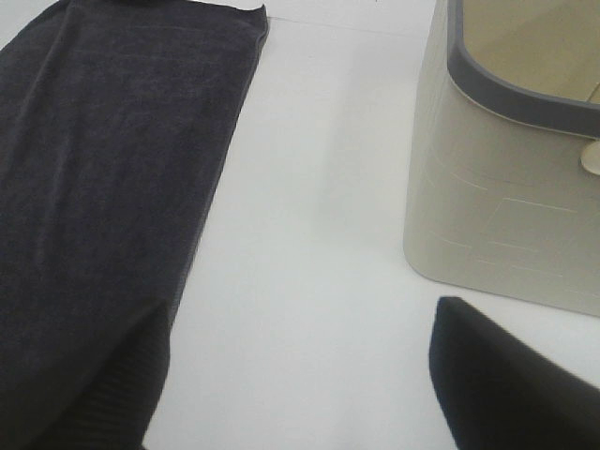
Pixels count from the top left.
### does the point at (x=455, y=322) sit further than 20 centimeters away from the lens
No.

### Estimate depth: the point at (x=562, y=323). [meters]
~0.406 meters.

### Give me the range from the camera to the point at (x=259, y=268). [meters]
~0.418 meters.

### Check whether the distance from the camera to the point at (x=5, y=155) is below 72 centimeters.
Yes.

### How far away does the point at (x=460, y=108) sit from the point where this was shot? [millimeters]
~294 millimeters.

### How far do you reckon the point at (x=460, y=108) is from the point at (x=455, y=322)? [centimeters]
~21.8 centimeters.

